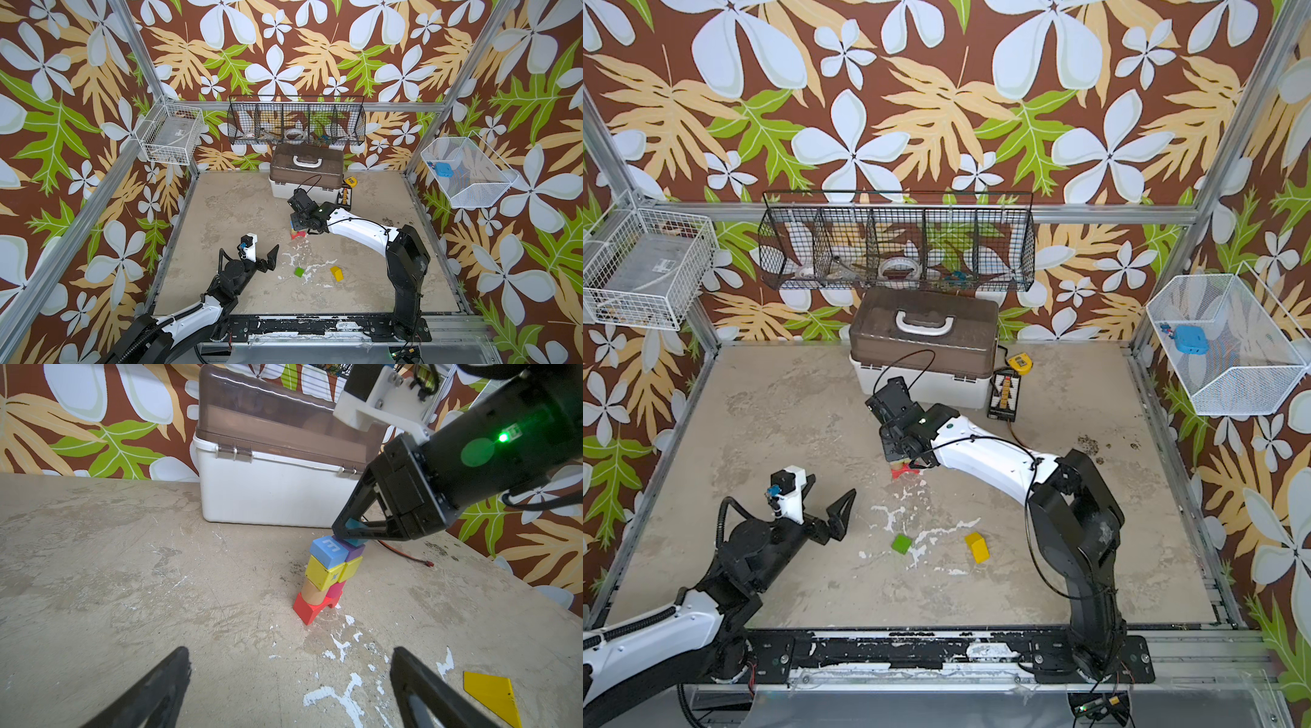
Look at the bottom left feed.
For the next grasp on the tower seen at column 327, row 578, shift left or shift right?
Right.

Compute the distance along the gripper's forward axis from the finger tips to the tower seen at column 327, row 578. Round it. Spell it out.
Twelve centimetres.

